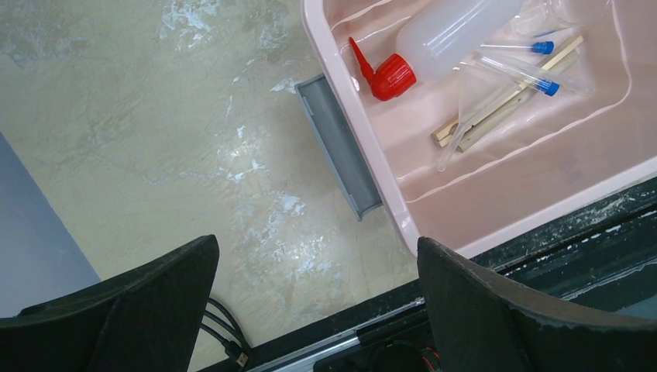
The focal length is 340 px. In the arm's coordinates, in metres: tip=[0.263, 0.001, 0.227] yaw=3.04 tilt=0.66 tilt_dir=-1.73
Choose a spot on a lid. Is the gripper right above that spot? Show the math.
Lid: at (393, 77)
Where the gripper would land: (316, 172)
Offset right in the picture ≈ 0.070 m
Offset up in the picture ≈ 0.094 m
Picture right, in the arm's axes = (cos(yaw), sin(yaw)) = (cos(3.04), sin(3.04)) = (-0.995, 0.101)
Picture up, in the arm's axes = (-sin(yaw), cos(yaw)) = (-0.101, -0.995)
Move = offset right × picture right + offset up × picture up = 0.070 × (-0.995, 0.101) + 0.094 × (-0.101, -0.995) = (-0.079, -0.086) m
Target = tip + move = (0.263, 0.001) + (-0.079, -0.086) = (0.184, -0.085) m
Distance to move = √((-0.079)² + (-0.086)²) = 0.117 m
Lined up (within 0.02 m)? 0.117 ≥ 0.02, so no
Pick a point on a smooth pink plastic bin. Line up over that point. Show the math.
Smooth pink plastic bin: at (571, 149)
Where the gripper would land: (316, 172)
Offset right in the picture ≈ 0.235 m
Offset up in the picture ≈ 0.032 m
Picture right, in the arm's axes = (cos(yaw), sin(yaw)) = (cos(3.04), sin(3.04)) = (-0.995, 0.101)
Picture up, in the arm's axes = (-sin(yaw), cos(yaw)) = (-0.101, -0.995)
Move = offset right × picture right + offset up × picture up = 0.235 × (-0.995, 0.101) + 0.032 × (-0.101, -0.995) = (-0.237, -0.008) m
Target = tip + move = (0.263, 0.001) + (-0.237, -0.008) = (0.026, -0.007) m
Distance to move = √((-0.237)² + (-0.008)²) = 0.237 m
Lined up already (within 0.02 m)? 0.237 ≥ 0.02, so no
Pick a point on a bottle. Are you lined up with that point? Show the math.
Bottle: at (452, 26)
Where the gripper would land: (316, 172)
Offset right in the picture ≈ 0.120 m
Offset up in the picture ≈ 0.137 m
Picture right, in the arm's axes = (cos(yaw), sin(yaw)) = (cos(3.04), sin(3.04)) = (-0.995, 0.101)
Picture up, in the arm's axes = (-sin(yaw), cos(yaw)) = (-0.101, -0.995)
Move = offset right × picture right + offset up × picture up = 0.120 × (-0.995, 0.101) + 0.137 × (-0.101, -0.995) = (-0.133, -0.124) m
Target = tip + move = (0.263, 0.001) + (-0.133, -0.124) = (0.130, -0.123) m
Distance to move = √((-0.133)² + (-0.124)²) = 0.182 m
Lined up (within 0.02 m)? 0.182 ≥ 0.02, so no
